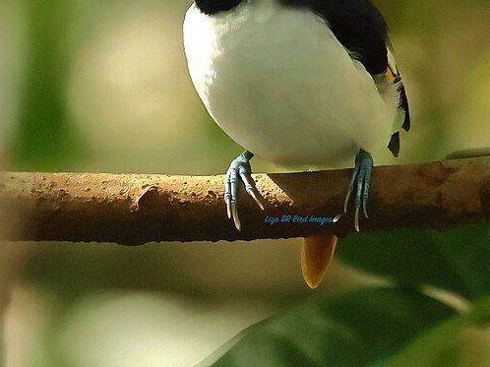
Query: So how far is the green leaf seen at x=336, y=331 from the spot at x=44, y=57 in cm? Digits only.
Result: 17.4
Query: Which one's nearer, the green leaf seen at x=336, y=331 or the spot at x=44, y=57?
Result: green leaf seen at x=336, y=331
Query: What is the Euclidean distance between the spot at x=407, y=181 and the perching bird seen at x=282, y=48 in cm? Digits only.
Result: 5.4
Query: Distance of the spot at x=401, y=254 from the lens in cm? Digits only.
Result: 50.7
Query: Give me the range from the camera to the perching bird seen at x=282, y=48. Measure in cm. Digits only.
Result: 45.3
